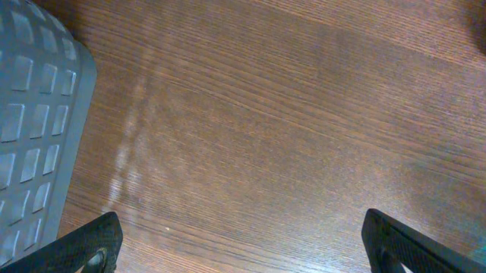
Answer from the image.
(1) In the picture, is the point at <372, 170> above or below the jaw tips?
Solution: The point at <372, 170> appears above the jaw tips in the picture.
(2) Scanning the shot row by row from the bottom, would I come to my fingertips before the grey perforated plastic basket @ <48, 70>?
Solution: Yes.
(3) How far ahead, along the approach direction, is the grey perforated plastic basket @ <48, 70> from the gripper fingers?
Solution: 0.117 metres along the approach axis.
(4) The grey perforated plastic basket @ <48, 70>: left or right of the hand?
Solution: Left for the grey perforated plastic basket @ <48, 70>.
